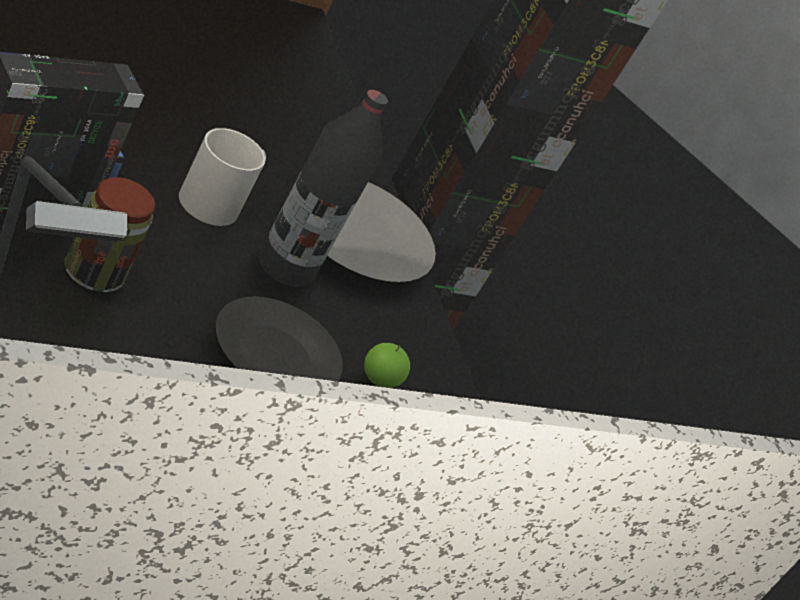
In this image, which is closer: the mug at (219, 181) or the point at (636, 578)? -> the point at (636, 578)
In this image, which is closer: the jar at (108, 257) or the point at (146, 101)? -> the jar at (108, 257)
In this image, which is closer: the point at (41, 76) or the point at (210, 223)? -> the point at (41, 76)
Now find how far the bottle at (325, 194) is from the mug at (219, 181). -> approximately 0.17m
How far are the plate at (277, 339) and the jar at (108, 257) from each other? -> approximately 0.26m
what's the real distance the point at (636, 578) to the point at (146, 101) -> approximately 1.17m
